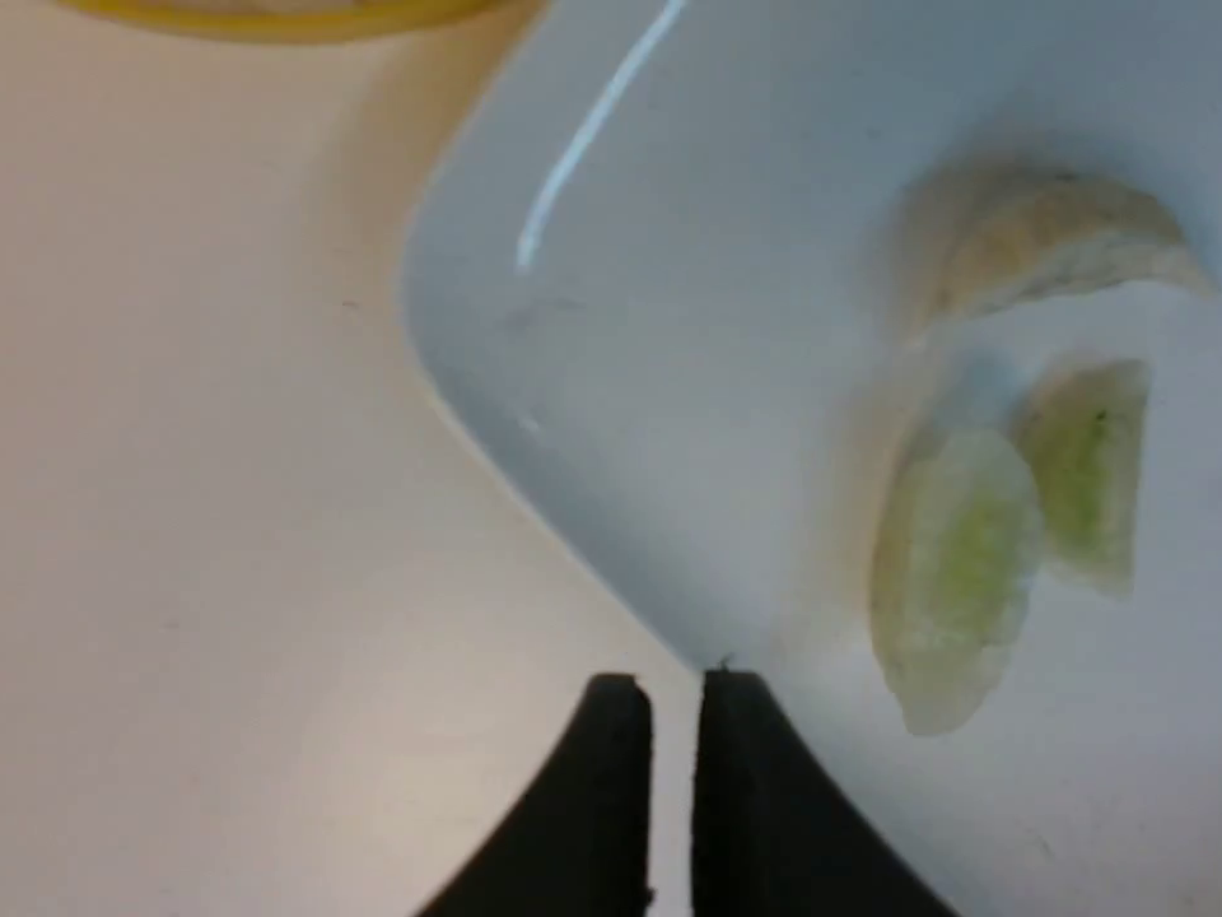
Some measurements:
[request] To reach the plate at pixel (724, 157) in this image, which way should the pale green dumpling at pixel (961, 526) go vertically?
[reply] Up
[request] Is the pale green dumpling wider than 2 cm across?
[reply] Yep
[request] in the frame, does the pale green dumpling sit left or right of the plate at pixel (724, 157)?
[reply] Right
